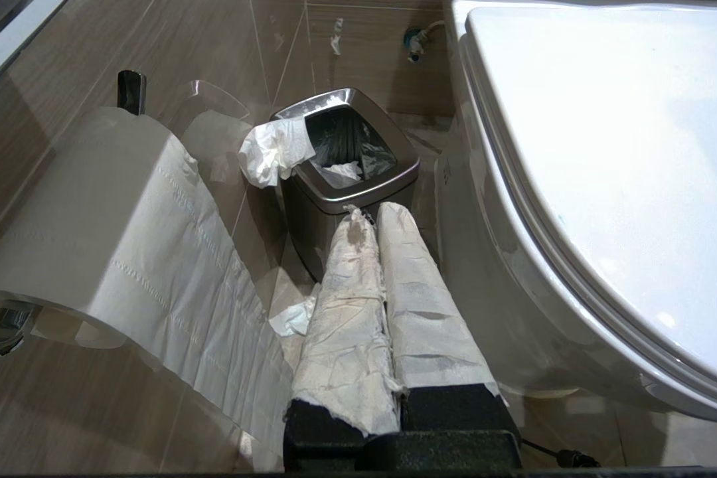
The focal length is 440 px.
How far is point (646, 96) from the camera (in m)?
0.47
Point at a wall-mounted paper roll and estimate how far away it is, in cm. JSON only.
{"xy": [115, 253], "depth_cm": 18.9}
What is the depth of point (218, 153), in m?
0.55
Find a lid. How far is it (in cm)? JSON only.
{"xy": [360, 168], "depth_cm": 81.7}
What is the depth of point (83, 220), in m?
0.19
